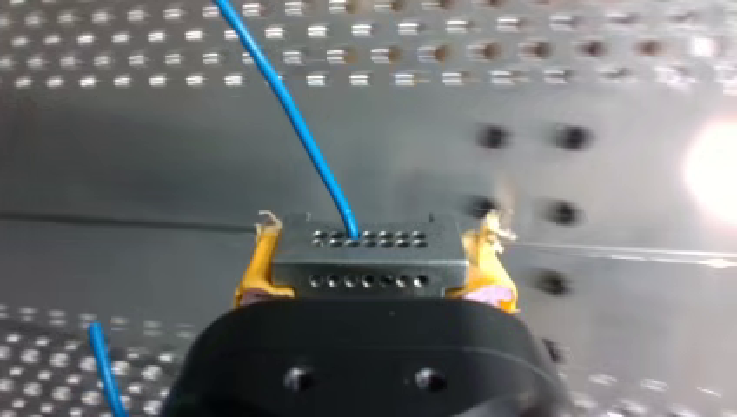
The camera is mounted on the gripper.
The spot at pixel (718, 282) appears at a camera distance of 20.6cm.
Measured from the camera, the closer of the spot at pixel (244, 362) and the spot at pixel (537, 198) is the spot at pixel (244, 362).
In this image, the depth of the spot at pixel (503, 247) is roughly 22.3cm.
